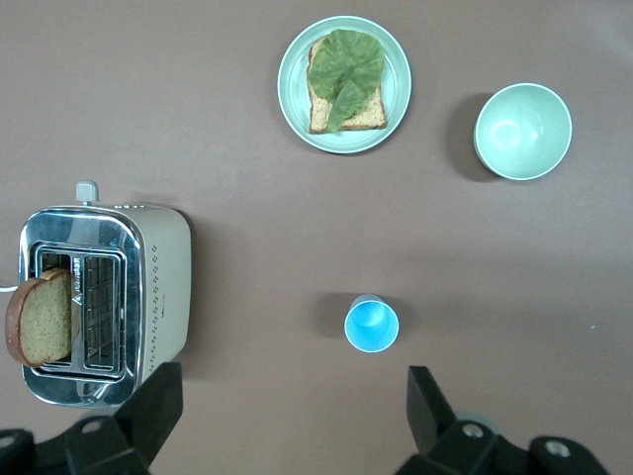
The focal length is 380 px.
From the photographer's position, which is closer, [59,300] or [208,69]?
[59,300]

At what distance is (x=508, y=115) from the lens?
0.575m

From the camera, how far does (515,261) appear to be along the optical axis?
61.5 centimetres

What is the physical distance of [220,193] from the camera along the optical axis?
61.8cm

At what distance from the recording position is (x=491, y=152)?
0.584 metres

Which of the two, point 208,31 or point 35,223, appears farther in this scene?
point 208,31

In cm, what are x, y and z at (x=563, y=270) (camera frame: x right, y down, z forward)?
(39.3, 4.7, 61.4)

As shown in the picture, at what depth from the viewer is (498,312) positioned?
24.58 inches

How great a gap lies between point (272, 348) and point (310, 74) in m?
0.440

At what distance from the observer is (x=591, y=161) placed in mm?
594

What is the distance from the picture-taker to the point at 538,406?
63.9cm

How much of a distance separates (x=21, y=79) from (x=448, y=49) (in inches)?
26.59

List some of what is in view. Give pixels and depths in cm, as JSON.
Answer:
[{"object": "leaf", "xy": [345, 74], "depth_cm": 56.4}, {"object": "toaster", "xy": [104, 302], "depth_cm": 49.5}, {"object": "green bowl", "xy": [522, 131], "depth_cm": 57.9}, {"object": "plate", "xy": [297, 100], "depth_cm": 58.8}]

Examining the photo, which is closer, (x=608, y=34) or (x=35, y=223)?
(x=35, y=223)

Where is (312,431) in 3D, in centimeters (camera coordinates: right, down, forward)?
(-1.3, 32.8, 65.8)

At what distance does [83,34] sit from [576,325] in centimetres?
91.7

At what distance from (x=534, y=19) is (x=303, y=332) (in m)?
0.606

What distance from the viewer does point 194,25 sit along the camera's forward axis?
0.591m
